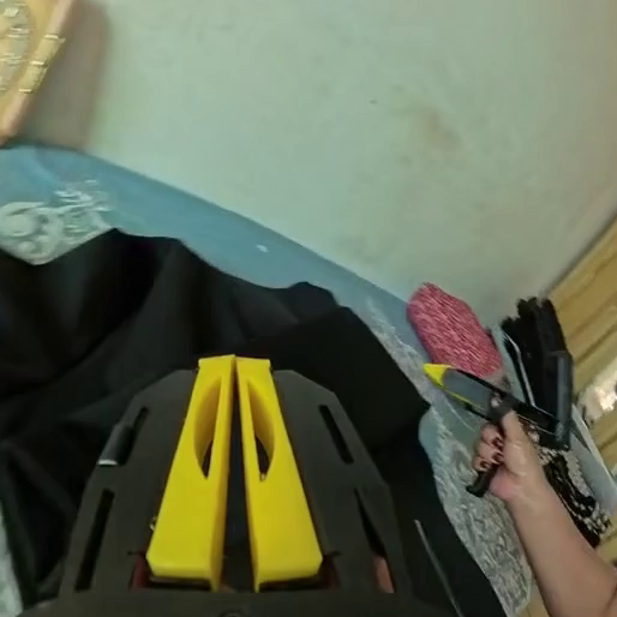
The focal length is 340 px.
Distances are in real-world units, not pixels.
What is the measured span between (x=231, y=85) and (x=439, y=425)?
100.4cm

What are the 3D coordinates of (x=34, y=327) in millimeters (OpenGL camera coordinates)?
(-290, -8, -281)

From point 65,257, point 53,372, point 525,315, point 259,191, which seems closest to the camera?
point 53,372

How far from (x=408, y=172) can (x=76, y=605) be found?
1213 mm

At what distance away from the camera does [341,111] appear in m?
0.881

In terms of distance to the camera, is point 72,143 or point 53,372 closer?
point 53,372

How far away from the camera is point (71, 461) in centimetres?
22.7

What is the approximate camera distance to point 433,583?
0.401 meters

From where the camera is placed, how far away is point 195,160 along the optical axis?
32.60 inches

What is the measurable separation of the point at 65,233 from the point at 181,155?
450 mm

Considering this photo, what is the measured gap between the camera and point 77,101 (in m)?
0.615

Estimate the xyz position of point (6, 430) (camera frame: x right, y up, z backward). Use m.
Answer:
(-0.267, -0.100, -0.204)

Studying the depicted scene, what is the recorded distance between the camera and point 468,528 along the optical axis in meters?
0.581

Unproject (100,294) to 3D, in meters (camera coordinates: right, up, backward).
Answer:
(-0.256, 0.026, -0.368)

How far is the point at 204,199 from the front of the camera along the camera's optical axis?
90.0 cm

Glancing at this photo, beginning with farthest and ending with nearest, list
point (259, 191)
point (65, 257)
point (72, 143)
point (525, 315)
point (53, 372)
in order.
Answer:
1. point (525, 315)
2. point (259, 191)
3. point (72, 143)
4. point (65, 257)
5. point (53, 372)

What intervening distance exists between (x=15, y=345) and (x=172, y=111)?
2.359 feet

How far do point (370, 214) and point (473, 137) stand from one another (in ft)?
1.546

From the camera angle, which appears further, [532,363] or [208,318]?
[532,363]

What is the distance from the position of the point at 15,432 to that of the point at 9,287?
174 millimetres

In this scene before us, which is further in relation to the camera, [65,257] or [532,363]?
[532,363]

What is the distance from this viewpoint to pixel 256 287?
585 millimetres

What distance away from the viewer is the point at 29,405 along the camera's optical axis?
0.234 m
